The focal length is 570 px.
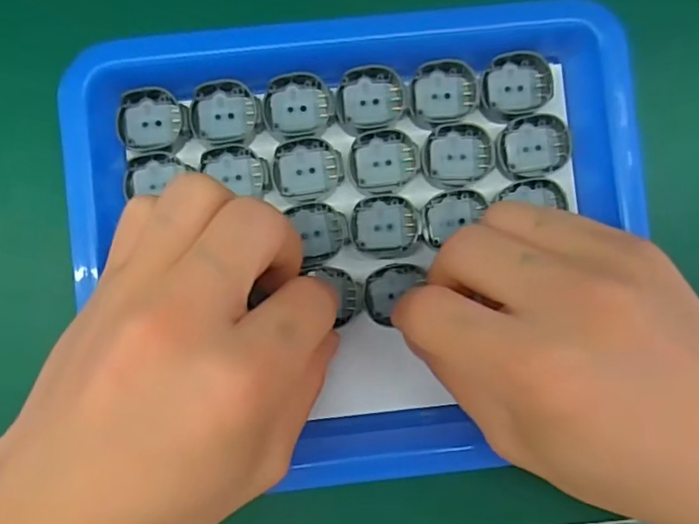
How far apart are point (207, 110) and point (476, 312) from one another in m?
0.136

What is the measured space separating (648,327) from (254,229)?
0.378 feet

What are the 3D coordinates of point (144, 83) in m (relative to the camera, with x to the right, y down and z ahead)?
(-0.082, -0.071, 0.226)

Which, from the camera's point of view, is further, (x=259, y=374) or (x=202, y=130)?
(x=202, y=130)

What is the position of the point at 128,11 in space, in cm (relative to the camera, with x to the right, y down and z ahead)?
(-16.4, -18.6, 42.3)

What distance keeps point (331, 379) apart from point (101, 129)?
5.33 inches

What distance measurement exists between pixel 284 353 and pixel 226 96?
0.406ft

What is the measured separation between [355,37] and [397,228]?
0.262ft

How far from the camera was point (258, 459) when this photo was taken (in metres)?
0.168

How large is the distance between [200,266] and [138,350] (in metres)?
0.028

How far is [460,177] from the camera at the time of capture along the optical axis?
0.770ft

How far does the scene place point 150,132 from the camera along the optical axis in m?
0.231

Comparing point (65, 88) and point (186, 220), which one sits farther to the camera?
point (65, 88)

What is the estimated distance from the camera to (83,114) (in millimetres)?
216

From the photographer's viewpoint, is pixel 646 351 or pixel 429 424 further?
pixel 429 424

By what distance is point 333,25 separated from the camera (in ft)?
0.764

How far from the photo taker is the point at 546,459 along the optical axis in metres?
0.173

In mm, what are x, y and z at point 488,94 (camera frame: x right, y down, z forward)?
(57, -69, 236)

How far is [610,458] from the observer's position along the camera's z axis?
0.513 ft

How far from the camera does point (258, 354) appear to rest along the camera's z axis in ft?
0.496

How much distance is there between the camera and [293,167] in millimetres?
233
